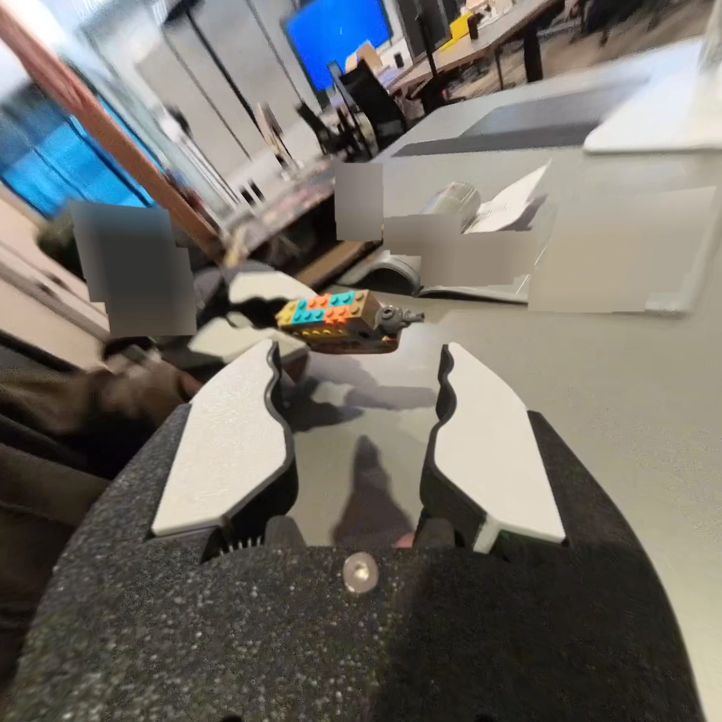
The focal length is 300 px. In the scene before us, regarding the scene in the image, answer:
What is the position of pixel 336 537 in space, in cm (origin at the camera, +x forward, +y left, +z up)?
(19.3, 1.6, -11.3)

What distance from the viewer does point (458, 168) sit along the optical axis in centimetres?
45.8

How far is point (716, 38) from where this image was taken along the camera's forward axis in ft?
0.892

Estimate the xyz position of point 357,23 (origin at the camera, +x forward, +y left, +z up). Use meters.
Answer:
(4.541, 0.048, 5.065)

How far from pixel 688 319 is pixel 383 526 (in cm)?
20.8

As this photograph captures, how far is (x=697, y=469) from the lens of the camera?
0.129m

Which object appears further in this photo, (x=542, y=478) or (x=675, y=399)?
(x=675, y=399)

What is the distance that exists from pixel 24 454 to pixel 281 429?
34.0 cm

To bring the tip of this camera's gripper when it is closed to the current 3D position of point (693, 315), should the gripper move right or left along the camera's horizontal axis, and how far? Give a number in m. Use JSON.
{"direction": "right", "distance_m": 0.184}

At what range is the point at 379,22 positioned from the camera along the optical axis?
15.273ft

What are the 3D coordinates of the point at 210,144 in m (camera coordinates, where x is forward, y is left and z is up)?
(4.701, 2.332, 3.353)

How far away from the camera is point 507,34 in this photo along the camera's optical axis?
168.2 cm

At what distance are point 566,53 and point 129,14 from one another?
495.0 cm

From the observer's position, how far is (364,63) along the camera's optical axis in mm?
1769

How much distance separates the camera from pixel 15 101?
320.1cm

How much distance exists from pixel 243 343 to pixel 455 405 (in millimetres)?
140

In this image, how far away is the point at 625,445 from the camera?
5.78 inches

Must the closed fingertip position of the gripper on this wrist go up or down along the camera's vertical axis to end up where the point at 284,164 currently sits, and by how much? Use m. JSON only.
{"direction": "up", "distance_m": 1.651}

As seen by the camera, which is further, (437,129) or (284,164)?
(284,164)

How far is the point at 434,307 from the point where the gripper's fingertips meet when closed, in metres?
0.163

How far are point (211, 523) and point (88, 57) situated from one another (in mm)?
5852

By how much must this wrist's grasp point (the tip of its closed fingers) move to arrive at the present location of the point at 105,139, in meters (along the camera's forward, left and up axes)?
(1.989, 1.796, 1.553)

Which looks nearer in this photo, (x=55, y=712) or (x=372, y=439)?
(x=55, y=712)

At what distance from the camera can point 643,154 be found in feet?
0.885

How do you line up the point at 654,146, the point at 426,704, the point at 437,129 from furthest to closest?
the point at 437,129 → the point at 654,146 → the point at 426,704

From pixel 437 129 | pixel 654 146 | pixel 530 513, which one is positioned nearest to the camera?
pixel 530 513

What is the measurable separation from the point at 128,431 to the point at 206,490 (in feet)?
1.183
